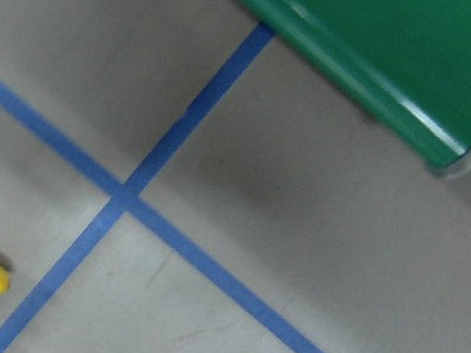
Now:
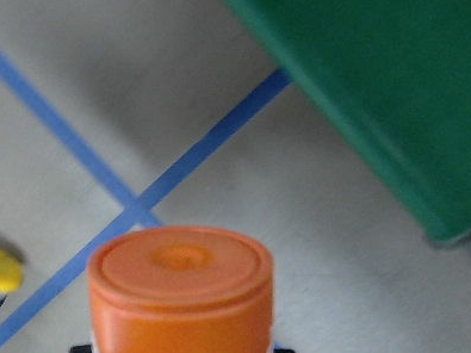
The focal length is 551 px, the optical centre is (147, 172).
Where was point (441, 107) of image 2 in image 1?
[424, 31]
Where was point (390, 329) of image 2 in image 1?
[395, 293]
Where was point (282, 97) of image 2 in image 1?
[257, 63]
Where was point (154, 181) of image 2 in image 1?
[139, 164]
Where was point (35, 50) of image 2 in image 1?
[1, 40]
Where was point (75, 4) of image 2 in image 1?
out of view
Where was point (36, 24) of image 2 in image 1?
[0, 13]
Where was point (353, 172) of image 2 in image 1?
[337, 132]
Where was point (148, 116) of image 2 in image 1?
[125, 96]
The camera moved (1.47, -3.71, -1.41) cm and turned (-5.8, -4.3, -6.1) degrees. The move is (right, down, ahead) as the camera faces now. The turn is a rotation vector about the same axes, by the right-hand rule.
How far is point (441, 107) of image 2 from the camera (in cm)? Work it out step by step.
Same point in image 1: (424, 31)
Lens distortion: small
Corrected for the turn = (424, 31) rotated by (5.8, 4.3, 6.1) degrees = (505, -3)
Parallax in y = -3 - 107 = -110 px
Pixels from centre = -3 - 172 = -175 px
Depth = (focal length * move down - pixels from centre * move ahead) / parallax = (551 * (-3.71) - (-175) * (-1.41)) / (-110) = (-2044.21 - 246.75) / (-110) = -2290.96 / (-110) = 20.8 cm
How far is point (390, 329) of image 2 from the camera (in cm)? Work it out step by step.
Same point in image 1: (395, 293)
Lens distortion: small
Corrected for the turn = (395, 293) rotated by (5.8, 4.3, 6.1) degrees = (429, 267)
Parallax in y = 267 - 329 = -62 px
Pixels from centre = 267 - 172 = 95 px
Depth = (focal length * move down - pixels from centre * move ahead) / parallax = (551 * (-3.71) - 95 * (-1.41)) / (-62) = (-2044.21 - (-133.95)) / (-62) = -1910.26 / (-62) = 30.8 cm
